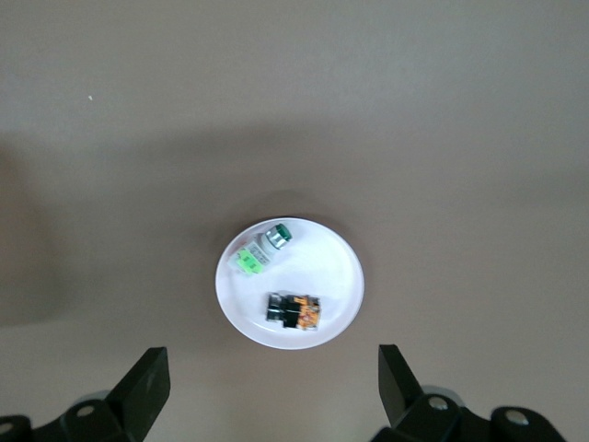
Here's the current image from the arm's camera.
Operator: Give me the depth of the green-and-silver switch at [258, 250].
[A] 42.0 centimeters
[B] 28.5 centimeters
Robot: [A] 42.0 centimeters
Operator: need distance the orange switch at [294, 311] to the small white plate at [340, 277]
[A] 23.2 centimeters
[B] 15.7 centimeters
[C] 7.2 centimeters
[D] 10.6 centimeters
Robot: [C] 7.2 centimeters
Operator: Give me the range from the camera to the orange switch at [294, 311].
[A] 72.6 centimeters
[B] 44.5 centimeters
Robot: [B] 44.5 centimeters
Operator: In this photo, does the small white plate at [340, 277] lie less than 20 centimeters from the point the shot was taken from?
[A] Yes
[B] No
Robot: [B] No
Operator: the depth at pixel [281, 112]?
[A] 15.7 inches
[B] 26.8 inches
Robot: [A] 15.7 inches
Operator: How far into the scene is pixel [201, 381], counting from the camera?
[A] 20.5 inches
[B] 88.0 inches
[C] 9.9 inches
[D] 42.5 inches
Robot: [A] 20.5 inches
